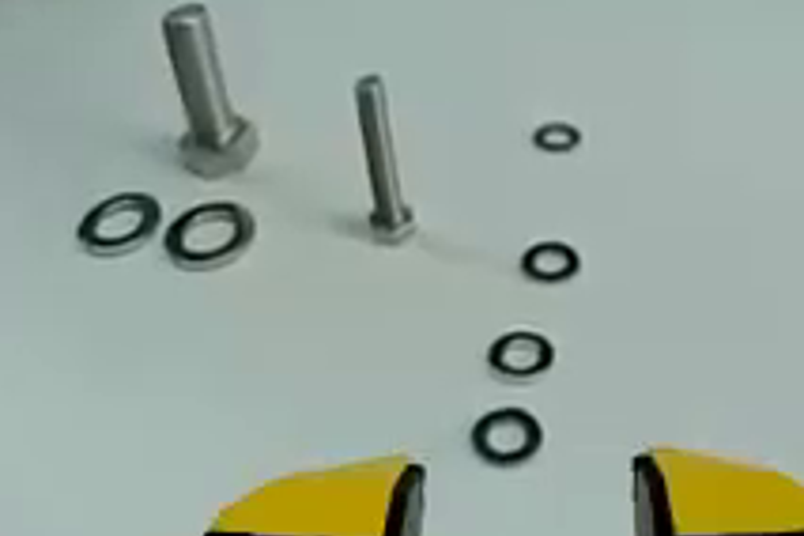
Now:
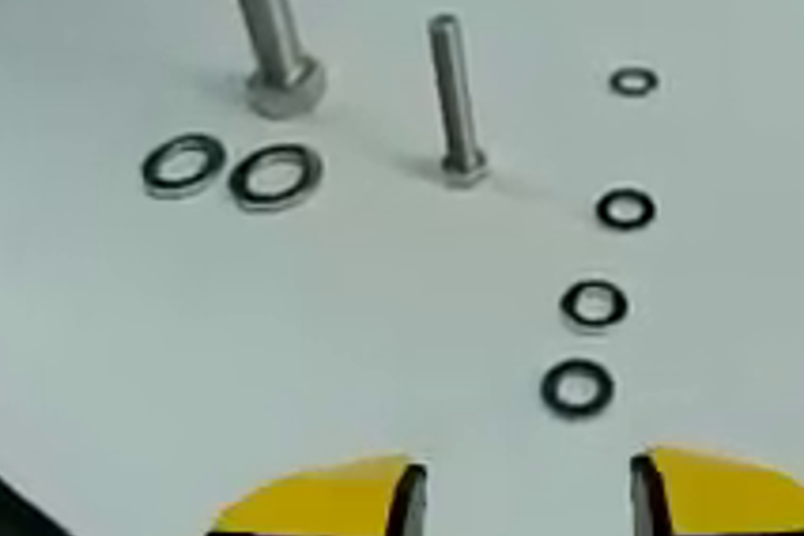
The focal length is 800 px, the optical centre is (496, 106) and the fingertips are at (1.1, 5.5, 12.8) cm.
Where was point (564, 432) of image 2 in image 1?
[495, 477]
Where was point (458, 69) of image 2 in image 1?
[384, 129]
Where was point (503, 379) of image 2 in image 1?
[433, 428]
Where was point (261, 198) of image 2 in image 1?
[195, 256]
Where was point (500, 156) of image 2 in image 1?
[425, 213]
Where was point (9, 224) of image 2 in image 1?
out of view
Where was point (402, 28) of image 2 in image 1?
[330, 89]
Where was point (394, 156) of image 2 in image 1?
[324, 214]
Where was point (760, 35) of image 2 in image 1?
[683, 87]
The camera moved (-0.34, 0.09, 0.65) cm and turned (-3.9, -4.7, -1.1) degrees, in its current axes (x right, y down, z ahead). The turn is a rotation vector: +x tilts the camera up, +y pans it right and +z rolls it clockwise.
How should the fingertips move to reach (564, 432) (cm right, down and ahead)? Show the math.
Match in image 1: (495, 477)
Lens distortion: too large to triangulate
Estimated depth: about 19.2 cm
Right of the camera: about 1.7 cm
Down from the camera: about 8.3 cm
Offset = (right, down, depth) - fingertips = (1.7, 8.3, 19.2) - (1.1, 5.5, 12.8) = (0.6, 2.8, 6.4) cm
Would closing now pinch that exact spot? no
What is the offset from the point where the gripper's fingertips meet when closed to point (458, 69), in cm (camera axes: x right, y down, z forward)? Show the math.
Match in image 1: (384, 129)
Lens distortion: small
Without the rotation = (384, 129) rotated by (3.9, 4.7, 1.1) degrees = (450, 73)
Shift in x = 450 - 458 = -8 px, too small to triangulate
Estimated depth: about 25.2 cm
Right of the camera = (x - centre x) * depth / focal length = (458 - 496) * 25.2 / 800 = -1.2 cm
Down from the camera = (y - centre y) * depth / focal length = (69 - 106) * 25.2 / 800 = -1.2 cm
Offset = (right, down, depth) - fingertips = (-1.2, -1.2, 25.2) - (1.1, 5.5, 12.8) = (-2.3, -6.7, 12.4) cm
Would closing now pinch that exact spot? no
